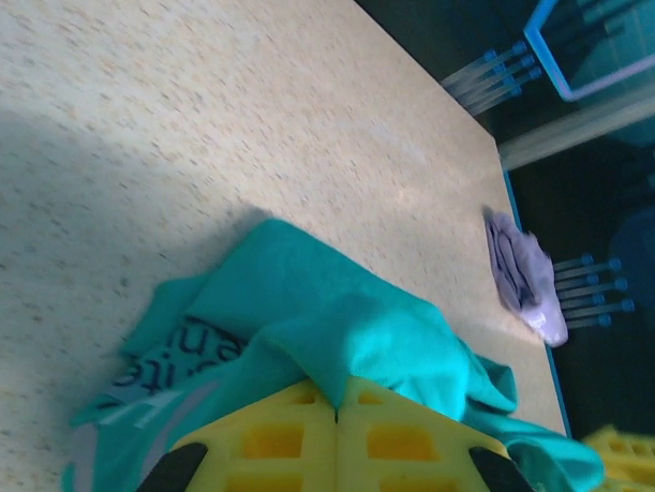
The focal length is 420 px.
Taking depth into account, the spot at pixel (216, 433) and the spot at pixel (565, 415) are 805 mm apart.
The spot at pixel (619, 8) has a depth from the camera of 569 mm.
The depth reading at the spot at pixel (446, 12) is 555 mm.
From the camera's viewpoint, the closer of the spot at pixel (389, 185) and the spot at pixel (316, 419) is the spot at pixel (316, 419).
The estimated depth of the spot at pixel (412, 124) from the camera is 547 mm.
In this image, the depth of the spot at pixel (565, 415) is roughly 701 mm.
